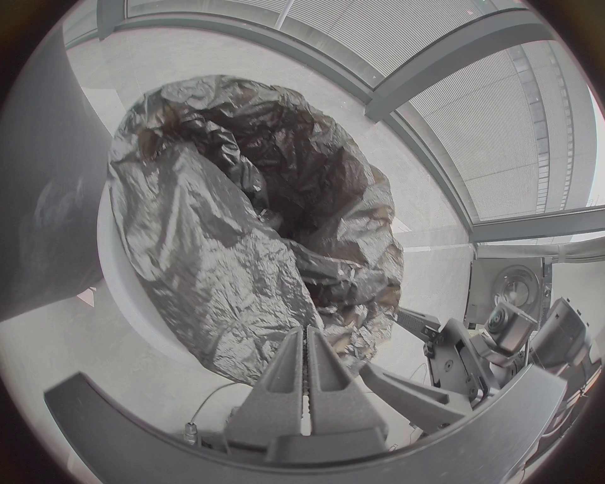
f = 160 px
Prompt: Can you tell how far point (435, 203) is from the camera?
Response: 29 inches from the camera.

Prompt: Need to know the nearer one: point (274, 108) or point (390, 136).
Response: It looks like point (274, 108) is nearer.

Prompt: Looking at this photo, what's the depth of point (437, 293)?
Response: Point (437, 293) sits about 28 inches away.

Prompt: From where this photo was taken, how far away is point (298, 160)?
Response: Around 7 inches.

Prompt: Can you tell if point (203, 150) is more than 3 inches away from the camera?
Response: Yep

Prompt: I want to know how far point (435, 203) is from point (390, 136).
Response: ~18 inches

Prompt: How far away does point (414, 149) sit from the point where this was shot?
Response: Roughly 26 inches.

